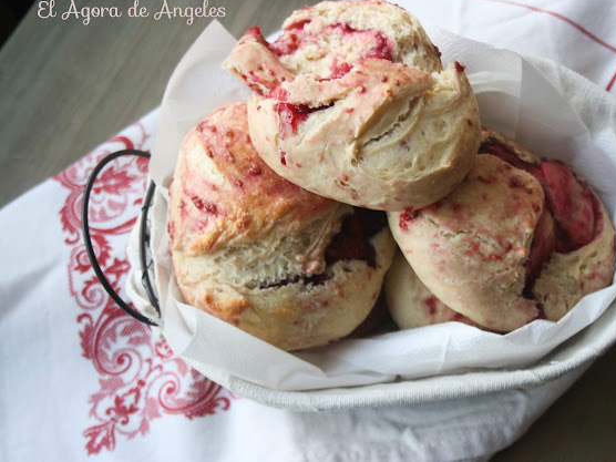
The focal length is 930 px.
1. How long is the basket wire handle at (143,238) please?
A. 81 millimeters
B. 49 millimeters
A
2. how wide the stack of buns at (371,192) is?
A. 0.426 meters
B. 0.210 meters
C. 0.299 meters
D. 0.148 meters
B
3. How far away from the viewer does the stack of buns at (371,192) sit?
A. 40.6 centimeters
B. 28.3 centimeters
A
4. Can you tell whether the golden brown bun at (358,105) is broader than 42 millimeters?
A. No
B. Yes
B
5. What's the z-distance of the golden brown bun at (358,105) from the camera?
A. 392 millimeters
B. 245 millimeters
A
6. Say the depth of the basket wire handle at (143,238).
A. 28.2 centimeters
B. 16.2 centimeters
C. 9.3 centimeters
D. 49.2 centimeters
D
